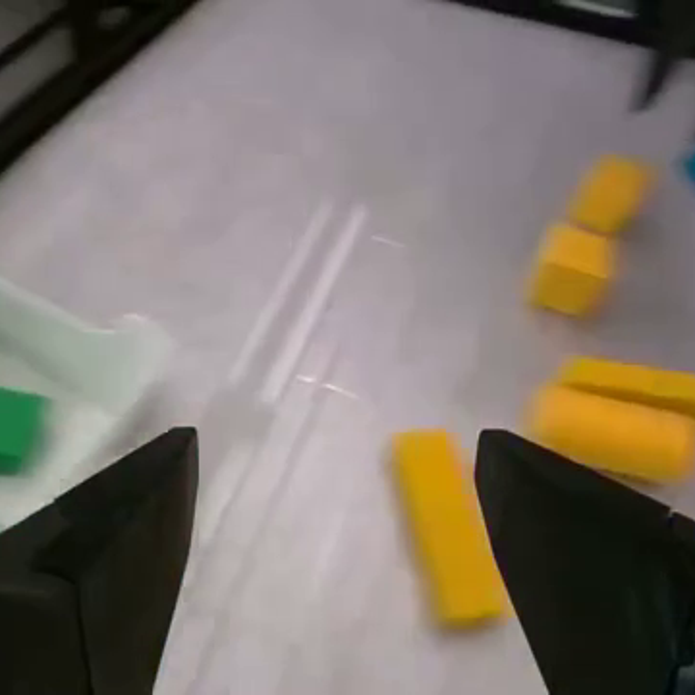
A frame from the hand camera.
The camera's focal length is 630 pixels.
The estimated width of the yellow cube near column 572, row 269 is 36 mm.
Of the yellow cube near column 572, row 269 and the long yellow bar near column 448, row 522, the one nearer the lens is the long yellow bar.
